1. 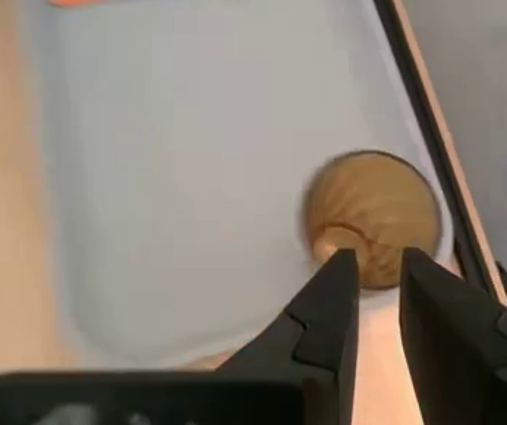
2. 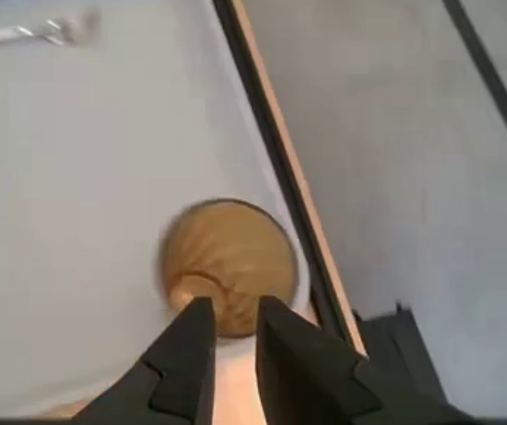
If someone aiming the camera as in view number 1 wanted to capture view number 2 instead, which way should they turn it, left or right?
Right.
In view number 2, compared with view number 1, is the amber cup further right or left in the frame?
Left.
